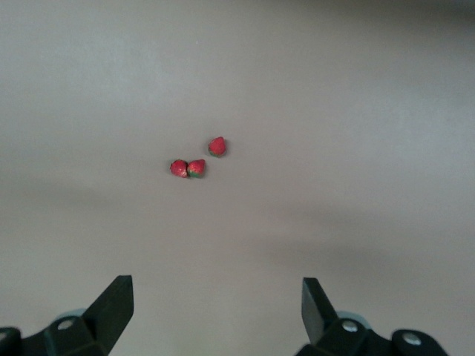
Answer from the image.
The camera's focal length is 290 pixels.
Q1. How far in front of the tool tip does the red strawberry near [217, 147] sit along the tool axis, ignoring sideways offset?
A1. 38.3 centimeters

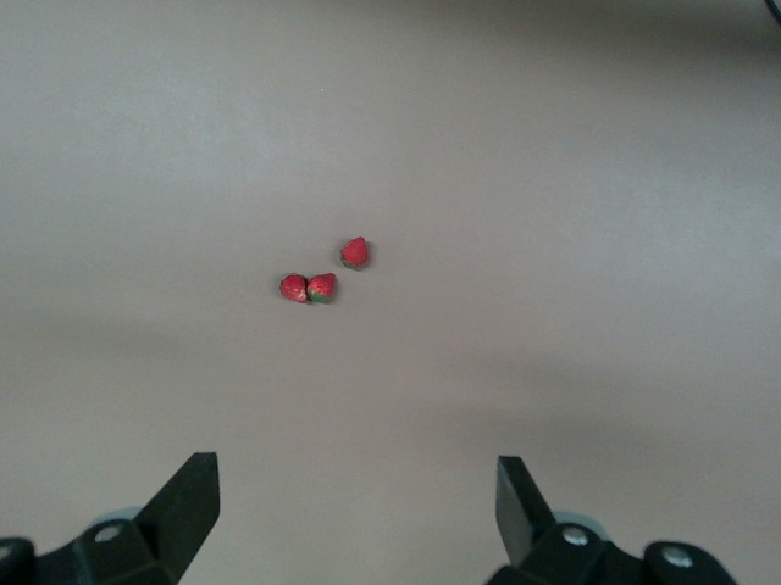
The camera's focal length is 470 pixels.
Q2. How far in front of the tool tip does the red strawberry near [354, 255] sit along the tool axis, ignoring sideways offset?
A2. 40.2 centimeters

